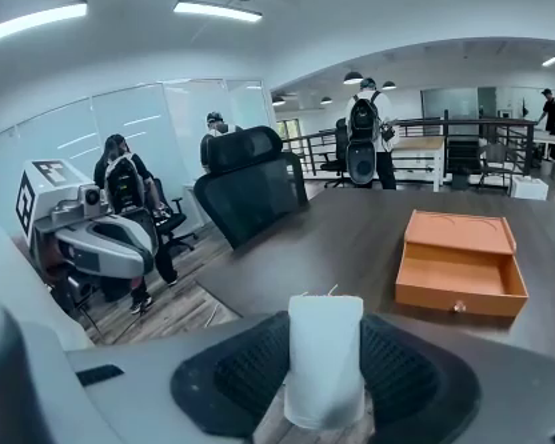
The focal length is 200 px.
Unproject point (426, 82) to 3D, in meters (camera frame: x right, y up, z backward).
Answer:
(3.324, 3.375, -3.309)

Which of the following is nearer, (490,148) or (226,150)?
(226,150)

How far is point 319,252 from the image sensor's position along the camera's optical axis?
57.2 cm

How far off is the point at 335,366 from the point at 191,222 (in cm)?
359.2

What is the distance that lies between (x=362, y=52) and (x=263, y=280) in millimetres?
3936

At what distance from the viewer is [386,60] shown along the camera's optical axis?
3203mm

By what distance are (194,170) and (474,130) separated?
17.294 feet

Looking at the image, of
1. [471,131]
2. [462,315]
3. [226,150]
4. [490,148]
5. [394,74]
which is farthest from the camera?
[394,74]

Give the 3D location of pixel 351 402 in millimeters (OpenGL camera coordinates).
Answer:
(39, -111, -93)

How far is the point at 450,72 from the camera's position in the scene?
2.990m

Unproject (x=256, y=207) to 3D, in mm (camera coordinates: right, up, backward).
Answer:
(-95, 67, -928)

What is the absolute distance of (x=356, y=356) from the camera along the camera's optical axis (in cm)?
9.6

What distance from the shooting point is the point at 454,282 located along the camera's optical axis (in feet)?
1.017

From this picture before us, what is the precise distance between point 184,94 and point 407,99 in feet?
15.657

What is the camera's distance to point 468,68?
268.0cm

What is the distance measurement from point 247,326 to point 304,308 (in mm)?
33

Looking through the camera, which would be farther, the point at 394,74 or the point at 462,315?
the point at 394,74

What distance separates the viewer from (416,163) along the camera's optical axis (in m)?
2.824

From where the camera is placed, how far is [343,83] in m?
4.091

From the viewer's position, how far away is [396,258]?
17.63 inches

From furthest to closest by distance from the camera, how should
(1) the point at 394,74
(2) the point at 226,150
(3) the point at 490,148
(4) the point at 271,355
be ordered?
1. (1) the point at 394,74
2. (3) the point at 490,148
3. (2) the point at 226,150
4. (4) the point at 271,355

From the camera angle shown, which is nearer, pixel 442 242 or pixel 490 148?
pixel 442 242

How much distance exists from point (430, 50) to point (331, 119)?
3065 mm
